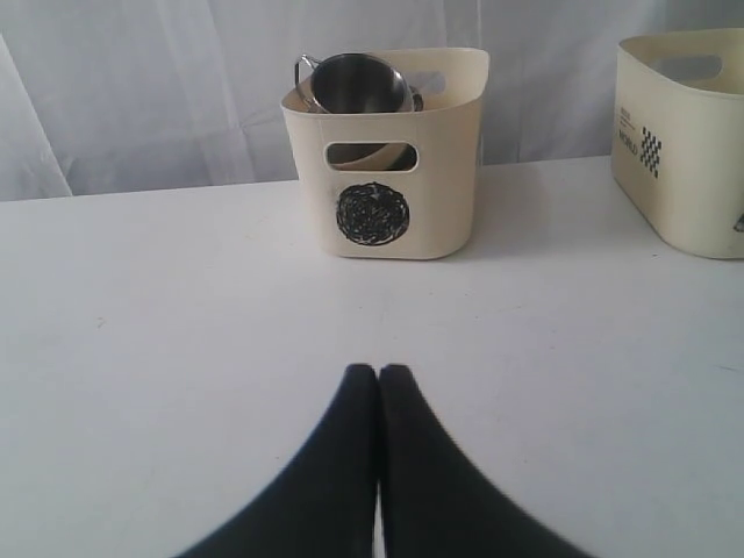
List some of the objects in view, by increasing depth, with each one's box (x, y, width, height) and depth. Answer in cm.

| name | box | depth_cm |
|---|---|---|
| beige storage basket | [611, 29, 133, 229] | 46.1 |
| beige storage basket | [282, 49, 207, 210] | 49.0 |

